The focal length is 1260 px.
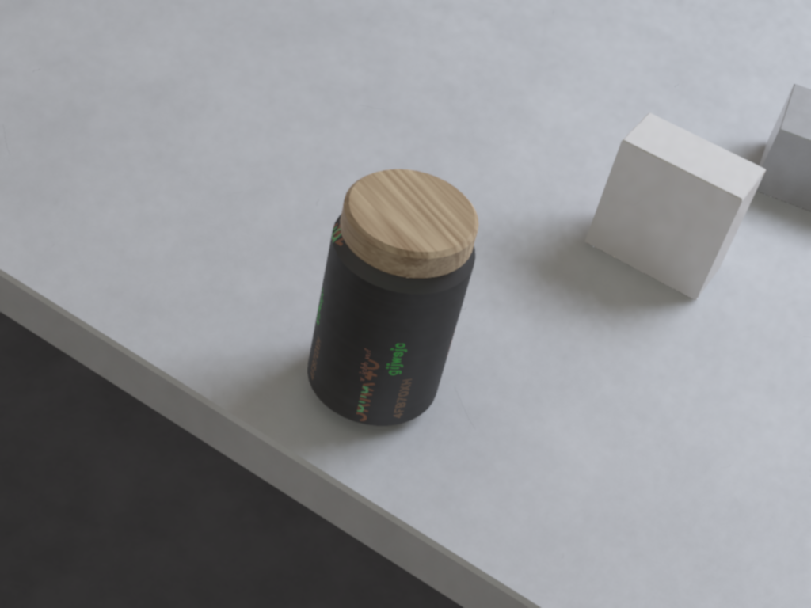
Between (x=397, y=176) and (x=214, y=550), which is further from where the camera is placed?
(x=214, y=550)

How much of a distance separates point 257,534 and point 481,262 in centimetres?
70.6

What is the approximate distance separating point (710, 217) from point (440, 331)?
196mm

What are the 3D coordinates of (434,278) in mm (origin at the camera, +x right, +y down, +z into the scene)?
(12, -11, 539)

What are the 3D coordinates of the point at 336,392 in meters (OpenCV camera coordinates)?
(-0.032, 0.041, 0.586)

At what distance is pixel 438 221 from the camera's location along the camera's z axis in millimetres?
542

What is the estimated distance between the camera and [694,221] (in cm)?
68.4

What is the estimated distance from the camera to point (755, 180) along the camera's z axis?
0.68 meters

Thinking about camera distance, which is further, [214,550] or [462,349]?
[214,550]

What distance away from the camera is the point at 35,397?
140.6 cm

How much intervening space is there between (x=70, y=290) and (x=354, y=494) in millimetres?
181

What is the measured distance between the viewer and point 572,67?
34.27 inches

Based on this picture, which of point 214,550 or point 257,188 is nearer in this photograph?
point 257,188

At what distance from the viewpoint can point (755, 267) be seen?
745mm

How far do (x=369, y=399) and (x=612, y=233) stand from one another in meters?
0.21

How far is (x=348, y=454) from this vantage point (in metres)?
0.59

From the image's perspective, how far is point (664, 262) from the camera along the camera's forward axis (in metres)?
0.71
